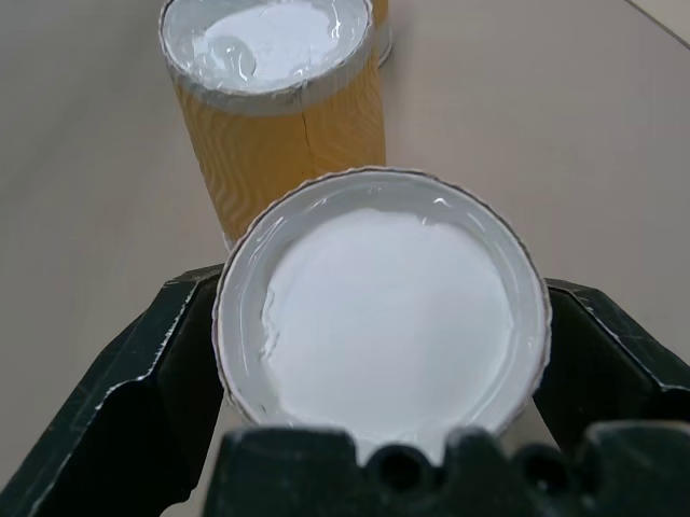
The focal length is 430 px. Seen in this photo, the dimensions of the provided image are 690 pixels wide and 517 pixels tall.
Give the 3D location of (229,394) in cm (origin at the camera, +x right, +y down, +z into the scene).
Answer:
(-1.6, 2.0, 6.1)

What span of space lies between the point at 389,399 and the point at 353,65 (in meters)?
0.076

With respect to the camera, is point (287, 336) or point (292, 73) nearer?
point (287, 336)

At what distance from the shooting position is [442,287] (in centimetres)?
7.2

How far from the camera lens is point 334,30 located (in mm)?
106

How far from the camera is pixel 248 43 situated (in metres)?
0.105

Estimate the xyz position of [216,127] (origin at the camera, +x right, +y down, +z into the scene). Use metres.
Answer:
(-0.031, -0.032, 0.105)

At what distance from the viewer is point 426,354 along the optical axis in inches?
2.70

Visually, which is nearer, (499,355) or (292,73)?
(499,355)

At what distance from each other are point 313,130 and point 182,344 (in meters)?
0.061

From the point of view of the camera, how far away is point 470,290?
0.072 meters

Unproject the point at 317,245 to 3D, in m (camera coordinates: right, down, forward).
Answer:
(-0.004, -0.002, 0.076)

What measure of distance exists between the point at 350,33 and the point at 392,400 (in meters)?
0.086

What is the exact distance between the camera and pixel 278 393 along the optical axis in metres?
0.065

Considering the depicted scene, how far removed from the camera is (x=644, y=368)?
61 mm

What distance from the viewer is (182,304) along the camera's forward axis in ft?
0.239

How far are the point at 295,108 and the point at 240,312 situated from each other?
0.177 ft

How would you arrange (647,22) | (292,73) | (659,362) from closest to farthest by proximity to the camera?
1. (659,362)
2. (292,73)
3. (647,22)

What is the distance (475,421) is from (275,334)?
0.033 metres

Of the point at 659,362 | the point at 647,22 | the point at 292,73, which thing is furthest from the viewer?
the point at 647,22

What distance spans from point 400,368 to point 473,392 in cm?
1.2

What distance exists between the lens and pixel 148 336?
65 mm

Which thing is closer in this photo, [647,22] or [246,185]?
[246,185]
